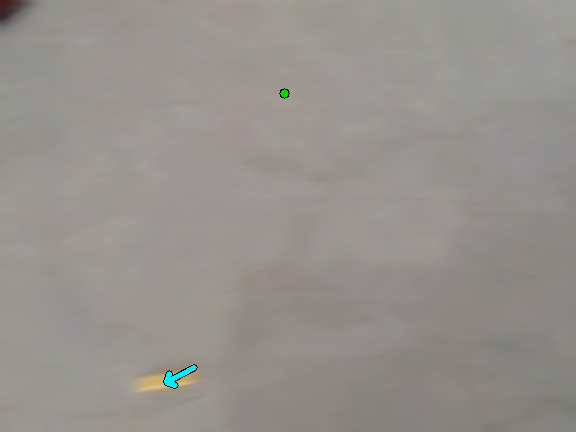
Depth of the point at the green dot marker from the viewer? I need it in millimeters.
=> 322 mm
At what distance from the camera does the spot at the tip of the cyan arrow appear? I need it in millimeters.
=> 246 mm
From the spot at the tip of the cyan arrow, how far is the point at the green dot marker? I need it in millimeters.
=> 146 mm
